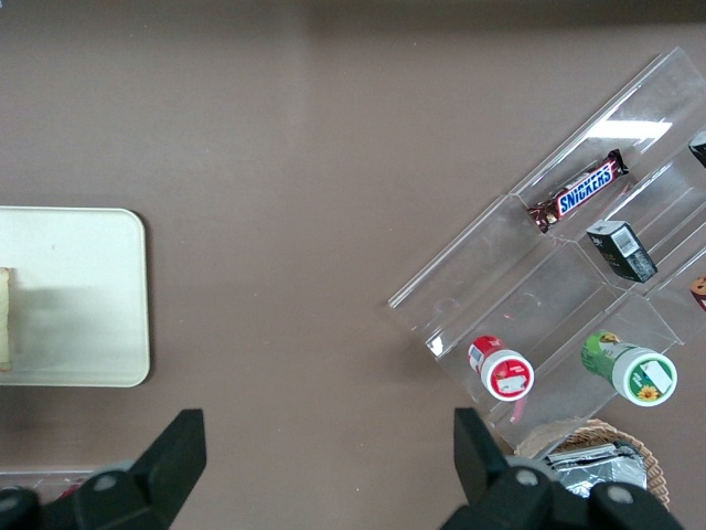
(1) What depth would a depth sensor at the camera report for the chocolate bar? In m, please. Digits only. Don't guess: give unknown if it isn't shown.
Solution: 0.550
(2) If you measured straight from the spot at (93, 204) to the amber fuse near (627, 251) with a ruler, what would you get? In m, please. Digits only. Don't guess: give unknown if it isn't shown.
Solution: unknown
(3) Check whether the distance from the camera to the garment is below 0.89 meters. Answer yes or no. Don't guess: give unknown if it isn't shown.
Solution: unknown
